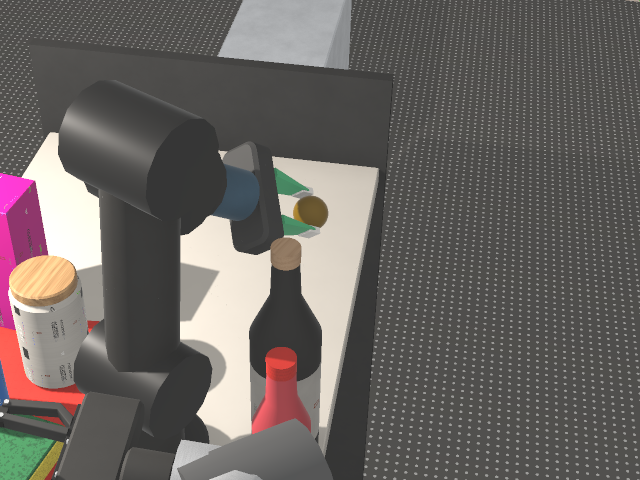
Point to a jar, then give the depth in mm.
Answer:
(48, 318), 1230 mm

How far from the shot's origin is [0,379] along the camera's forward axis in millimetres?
1220

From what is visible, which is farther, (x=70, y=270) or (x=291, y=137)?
(x=291, y=137)

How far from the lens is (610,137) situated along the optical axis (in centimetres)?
322.2

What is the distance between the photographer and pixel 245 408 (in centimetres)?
129.4

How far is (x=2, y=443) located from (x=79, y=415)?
0.906ft

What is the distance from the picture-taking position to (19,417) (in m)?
0.97

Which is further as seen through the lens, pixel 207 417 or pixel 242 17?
pixel 242 17

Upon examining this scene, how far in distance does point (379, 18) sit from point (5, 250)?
2.65 meters

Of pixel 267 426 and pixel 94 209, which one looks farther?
pixel 94 209

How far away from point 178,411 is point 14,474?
7.92 inches

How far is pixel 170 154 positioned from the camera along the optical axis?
0.94 meters

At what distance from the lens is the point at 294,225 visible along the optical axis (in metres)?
1.25

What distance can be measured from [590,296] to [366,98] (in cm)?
127.2

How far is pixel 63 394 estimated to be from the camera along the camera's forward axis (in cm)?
130.2

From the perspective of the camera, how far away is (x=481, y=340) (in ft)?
8.35

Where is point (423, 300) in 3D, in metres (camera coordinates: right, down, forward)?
(0.252, 0.147, 2.649)

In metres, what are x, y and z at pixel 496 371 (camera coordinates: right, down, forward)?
(0.401, 0.299, 2.470)
